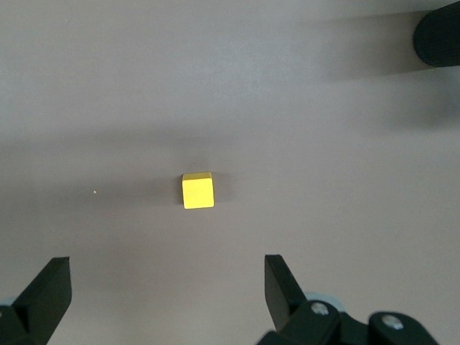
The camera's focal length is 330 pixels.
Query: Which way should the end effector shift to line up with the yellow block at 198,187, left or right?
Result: Right
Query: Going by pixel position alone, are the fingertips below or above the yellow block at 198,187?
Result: Below
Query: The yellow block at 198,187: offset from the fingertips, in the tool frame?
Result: Right: 2.8 centimeters; down: 6.0 centimeters; forward: 37.7 centimeters
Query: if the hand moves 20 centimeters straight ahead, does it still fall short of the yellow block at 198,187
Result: Yes
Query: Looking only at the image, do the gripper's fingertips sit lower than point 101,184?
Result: Yes
